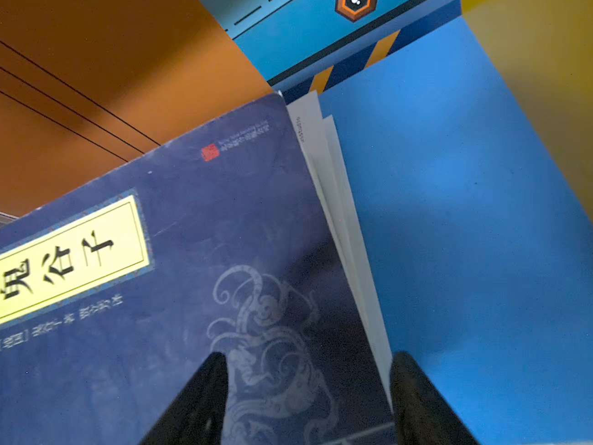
Were the blue board at (513, 309) exchanged with an item placed at the very middle of the picture, in which direction, right or left, would the item be carried? Format: JSON
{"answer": "right"}
If the image were cropped to keep only x >= width / 2, would the blue board at (513, 309) be cut out? Format: JSON
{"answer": "no"}
